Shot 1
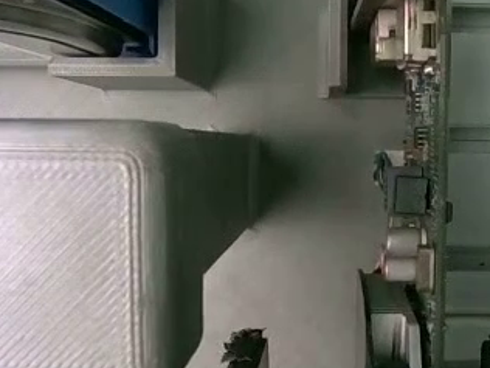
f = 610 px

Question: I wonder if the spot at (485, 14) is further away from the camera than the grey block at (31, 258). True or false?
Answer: True.

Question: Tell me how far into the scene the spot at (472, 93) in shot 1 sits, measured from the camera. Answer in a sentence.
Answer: It's 19.2 centimetres away.

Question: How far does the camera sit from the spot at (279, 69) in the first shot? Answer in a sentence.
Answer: The camera is 19.6 centimetres from the spot at (279, 69) in the first shot.

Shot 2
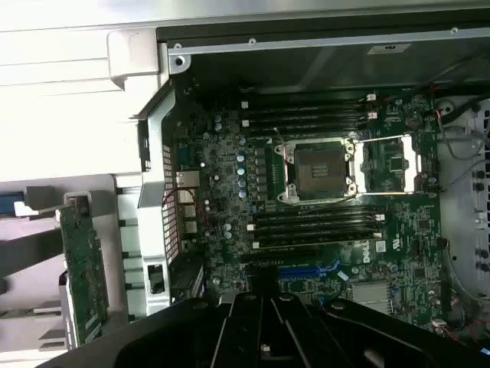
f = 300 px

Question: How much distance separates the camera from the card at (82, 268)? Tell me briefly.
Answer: About 30.6 centimetres from the camera.

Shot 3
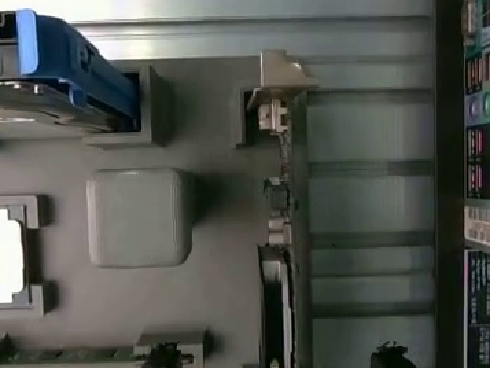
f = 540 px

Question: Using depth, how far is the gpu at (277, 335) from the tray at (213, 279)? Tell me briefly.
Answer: Roughly 8.4 centimetres in a straight line.

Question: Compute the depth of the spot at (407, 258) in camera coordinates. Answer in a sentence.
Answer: That's 30.1 centimetres.

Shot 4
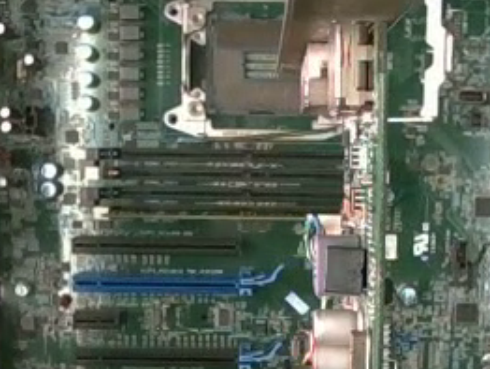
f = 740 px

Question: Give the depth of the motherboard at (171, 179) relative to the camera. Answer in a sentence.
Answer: The motherboard at (171, 179) sits about 39.7 centimetres away.

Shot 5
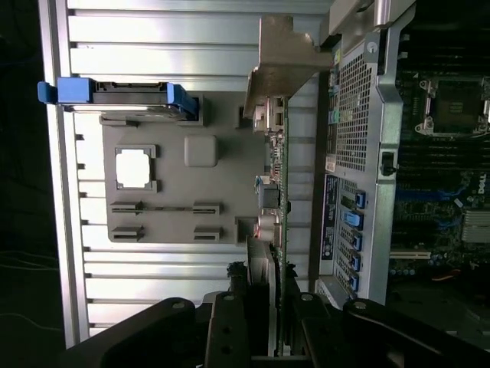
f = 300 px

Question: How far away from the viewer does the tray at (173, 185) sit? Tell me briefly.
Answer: Somewhere near 41.5 centimetres.

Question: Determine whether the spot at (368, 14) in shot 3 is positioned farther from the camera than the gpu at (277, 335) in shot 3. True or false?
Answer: True.

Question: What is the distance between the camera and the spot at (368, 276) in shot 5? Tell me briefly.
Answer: About 26.5 centimetres.

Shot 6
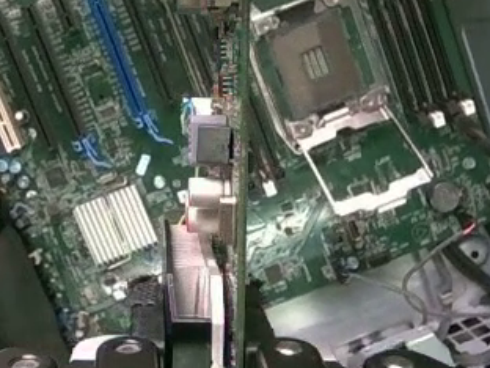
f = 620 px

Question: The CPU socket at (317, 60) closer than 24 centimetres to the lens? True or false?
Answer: False.

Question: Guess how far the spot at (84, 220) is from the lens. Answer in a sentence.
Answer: It's about 39.3 centimetres away.

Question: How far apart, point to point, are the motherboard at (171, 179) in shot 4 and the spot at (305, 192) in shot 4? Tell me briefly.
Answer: About 7.2 centimetres.

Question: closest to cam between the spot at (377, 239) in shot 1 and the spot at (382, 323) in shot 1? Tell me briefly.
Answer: The spot at (382, 323) in shot 1.

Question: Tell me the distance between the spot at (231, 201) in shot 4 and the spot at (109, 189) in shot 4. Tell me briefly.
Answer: Straight line: 6.4 centimetres.

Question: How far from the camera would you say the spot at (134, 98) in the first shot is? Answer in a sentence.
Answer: The depth is 20.3 centimetres.

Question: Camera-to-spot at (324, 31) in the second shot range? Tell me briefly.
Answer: Roughly 20.1 centimetres from the viewpoint.

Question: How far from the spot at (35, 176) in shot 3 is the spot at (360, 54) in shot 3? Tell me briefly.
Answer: Around 18.9 centimetres, point to point.

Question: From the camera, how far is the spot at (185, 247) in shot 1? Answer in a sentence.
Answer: It's about 6.7 centimetres away.

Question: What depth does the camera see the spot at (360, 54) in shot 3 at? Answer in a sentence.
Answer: I'd estimate 29.8 centimetres.

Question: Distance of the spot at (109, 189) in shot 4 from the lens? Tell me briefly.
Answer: Close to 39.3 centimetres.

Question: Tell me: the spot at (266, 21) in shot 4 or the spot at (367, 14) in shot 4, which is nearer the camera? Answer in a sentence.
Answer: It looks like the spot at (367, 14) in shot 4 is nearer.

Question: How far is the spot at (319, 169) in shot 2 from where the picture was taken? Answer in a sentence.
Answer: It's 35.1 centimetres away.

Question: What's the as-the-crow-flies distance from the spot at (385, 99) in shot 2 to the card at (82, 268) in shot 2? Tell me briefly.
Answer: About 37.7 centimetres, straight-line.

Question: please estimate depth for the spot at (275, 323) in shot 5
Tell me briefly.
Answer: Looks like 12.4 centimetres.

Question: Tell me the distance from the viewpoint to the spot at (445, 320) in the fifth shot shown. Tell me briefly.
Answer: Looks like 33.1 centimetres.

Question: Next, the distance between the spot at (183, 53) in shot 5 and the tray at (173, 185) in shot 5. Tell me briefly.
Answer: About 17.4 centimetres apart.

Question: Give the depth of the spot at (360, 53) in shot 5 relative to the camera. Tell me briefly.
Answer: Roughly 28.7 centimetres.

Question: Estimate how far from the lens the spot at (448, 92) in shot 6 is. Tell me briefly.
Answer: Around 41.6 centimetres.

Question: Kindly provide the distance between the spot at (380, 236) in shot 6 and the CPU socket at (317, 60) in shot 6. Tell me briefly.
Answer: approx 12.6 centimetres

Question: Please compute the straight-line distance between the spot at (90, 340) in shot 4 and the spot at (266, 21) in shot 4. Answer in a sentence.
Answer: I'd say 19.6 centimetres.

